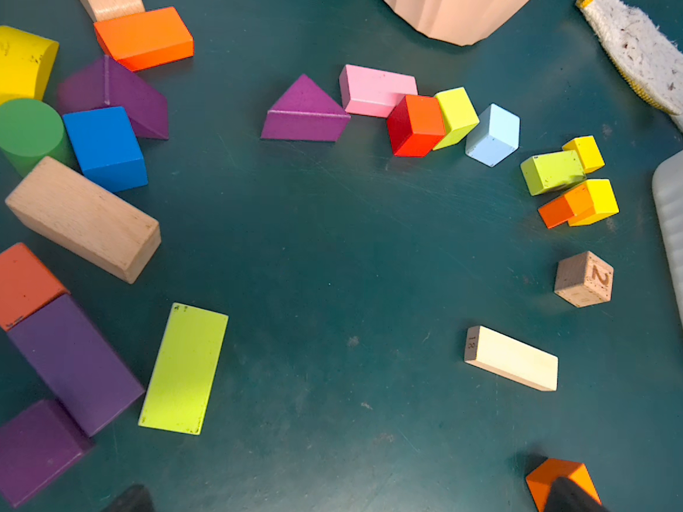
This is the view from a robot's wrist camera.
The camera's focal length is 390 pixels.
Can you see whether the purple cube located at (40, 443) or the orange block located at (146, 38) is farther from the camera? the orange block
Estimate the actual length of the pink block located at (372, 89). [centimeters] 5.0 cm
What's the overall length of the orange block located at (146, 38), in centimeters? 5.0 cm
